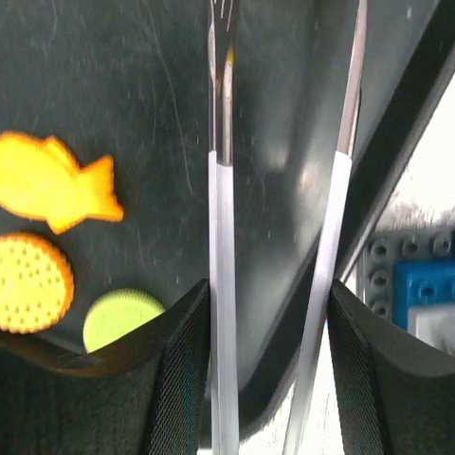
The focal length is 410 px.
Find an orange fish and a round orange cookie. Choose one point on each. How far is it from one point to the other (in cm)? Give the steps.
Orange fish: pixel (32, 177), depth ≈ 17.8 cm
Round orange cookie: pixel (18, 274), depth ≈ 19.1 cm
Gap in the image plane ≈ 4.6 cm
Depth gap = 19.1 − 17.8 = 1.3 cm
Straight-line distance = √(gap in the image plane² + depth gap²) = √(4.6² + 1.3²) = 4.8 cm
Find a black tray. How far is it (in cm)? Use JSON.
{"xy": [82, 70], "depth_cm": 18.7}
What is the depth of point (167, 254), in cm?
20.7
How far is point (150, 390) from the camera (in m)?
0.068
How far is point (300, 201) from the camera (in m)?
0.206
